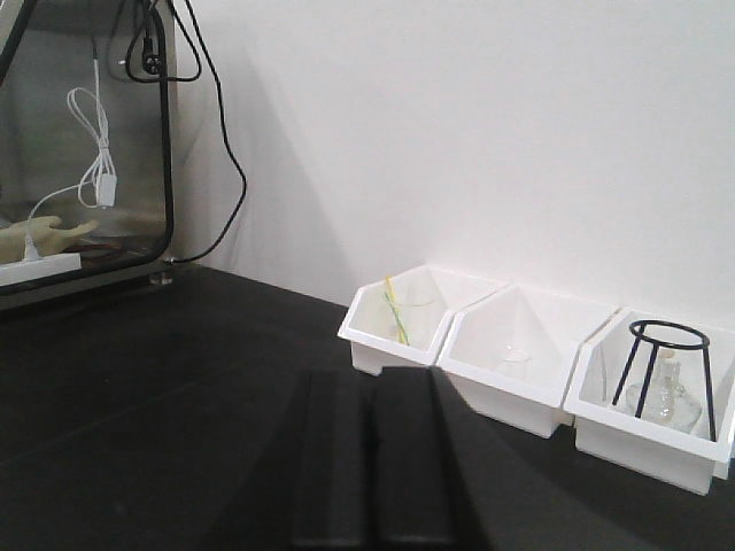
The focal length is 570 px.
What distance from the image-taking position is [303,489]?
0.08m

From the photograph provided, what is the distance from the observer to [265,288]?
118.4cm

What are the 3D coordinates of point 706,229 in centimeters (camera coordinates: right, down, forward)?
(42.6, -3.7, 71.9)

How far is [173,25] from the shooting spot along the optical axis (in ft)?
3.60

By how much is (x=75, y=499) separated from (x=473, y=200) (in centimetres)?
65.6

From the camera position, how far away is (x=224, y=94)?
118.8cm

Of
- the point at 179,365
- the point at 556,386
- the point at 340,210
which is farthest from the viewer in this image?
the point at 340,210

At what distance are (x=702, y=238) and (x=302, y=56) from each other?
0.72 m

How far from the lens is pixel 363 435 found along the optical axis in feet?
0.30

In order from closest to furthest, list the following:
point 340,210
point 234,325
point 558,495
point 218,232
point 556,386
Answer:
point 558,495 < point 556,386 < point 234,325 < point 340,210 < point 218,232

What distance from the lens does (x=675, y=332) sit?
2.214 feet

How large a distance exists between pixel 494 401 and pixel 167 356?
47.6 centimetres

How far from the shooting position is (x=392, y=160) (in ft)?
3.20

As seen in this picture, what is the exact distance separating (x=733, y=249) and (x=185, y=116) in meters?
1.07

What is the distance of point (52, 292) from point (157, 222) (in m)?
0.24

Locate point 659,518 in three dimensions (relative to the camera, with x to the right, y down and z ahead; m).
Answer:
(0.273, 0.244, 0.535)

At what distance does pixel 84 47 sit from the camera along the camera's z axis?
0.98 m

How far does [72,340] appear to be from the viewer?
88.5 centimetres

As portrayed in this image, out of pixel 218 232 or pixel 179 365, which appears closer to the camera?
pixel 179 365

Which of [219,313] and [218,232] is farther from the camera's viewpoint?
[218,232]

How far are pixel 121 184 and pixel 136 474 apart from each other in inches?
26.12

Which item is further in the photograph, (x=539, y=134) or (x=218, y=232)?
(x=218, y=232)

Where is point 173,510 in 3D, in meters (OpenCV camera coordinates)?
(-0.176, 0.231, 0.522)
